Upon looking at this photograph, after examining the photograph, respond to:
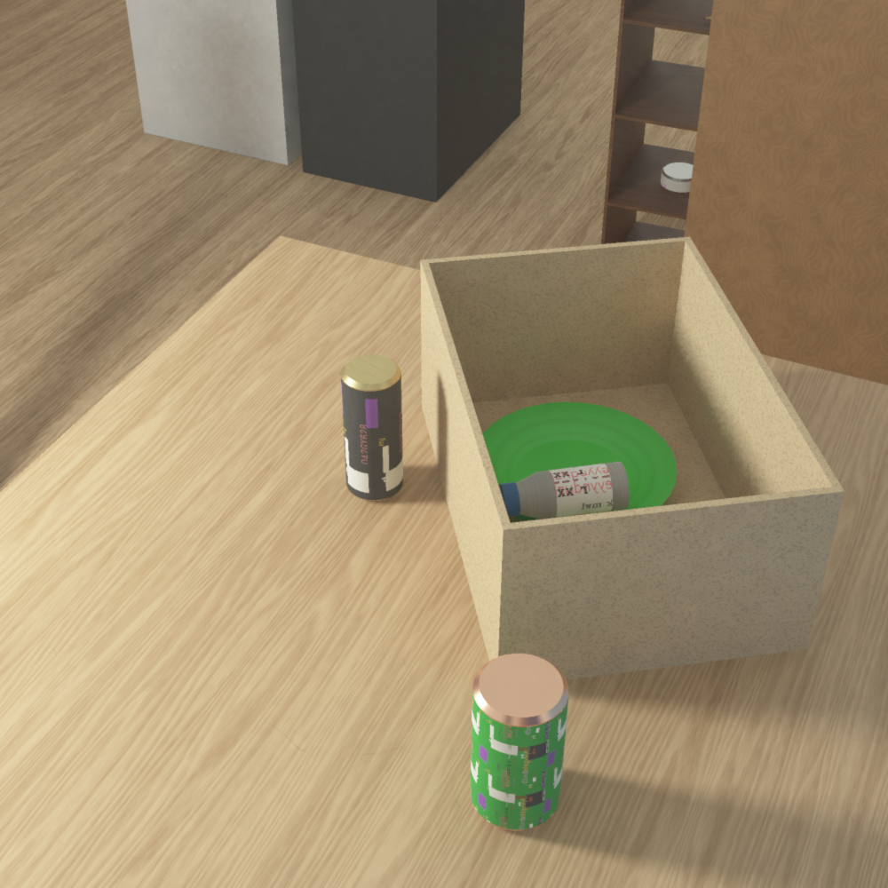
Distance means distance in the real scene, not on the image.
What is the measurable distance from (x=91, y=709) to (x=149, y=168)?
271.2 centimetres

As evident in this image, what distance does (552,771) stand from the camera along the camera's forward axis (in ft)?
3.246

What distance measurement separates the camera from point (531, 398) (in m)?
1.425

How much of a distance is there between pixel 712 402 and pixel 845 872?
1.531ft

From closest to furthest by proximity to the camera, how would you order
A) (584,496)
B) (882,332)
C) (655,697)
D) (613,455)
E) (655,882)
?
(655,882)
(655,697)
(584,496)
(613,455)
(882,332)

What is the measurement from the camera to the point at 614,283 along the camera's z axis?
1.359 metres

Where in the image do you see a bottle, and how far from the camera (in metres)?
(568, 492), 1.235 metres

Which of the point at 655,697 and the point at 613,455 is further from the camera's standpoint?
the point at 613,455

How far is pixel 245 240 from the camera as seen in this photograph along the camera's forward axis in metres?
3.336

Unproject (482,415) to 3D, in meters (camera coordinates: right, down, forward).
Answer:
(0.038, -0.029, 1.403)

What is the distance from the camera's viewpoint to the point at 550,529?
1.028 meters

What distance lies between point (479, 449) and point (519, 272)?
295 millimetres

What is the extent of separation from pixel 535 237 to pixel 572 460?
6.801ft

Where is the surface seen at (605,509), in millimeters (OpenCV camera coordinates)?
(142, 58, 1249)

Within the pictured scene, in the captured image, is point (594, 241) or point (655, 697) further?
point (594, 241)

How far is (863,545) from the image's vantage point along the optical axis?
1.260m

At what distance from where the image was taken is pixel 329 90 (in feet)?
11.221

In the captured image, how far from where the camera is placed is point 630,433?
135.8 centimetres
